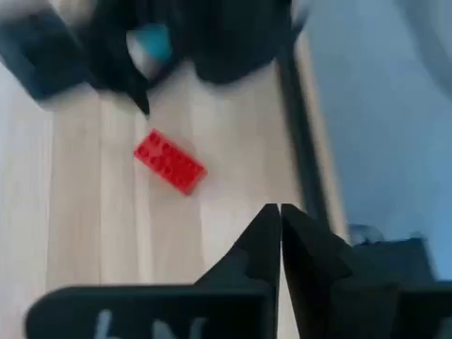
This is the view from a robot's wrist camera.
Question: Depth estimate for the red block, please.
Answer: Roughly 0.30 m.

Question: Width of the red block please.
Answer: Roughly 0.03 m.

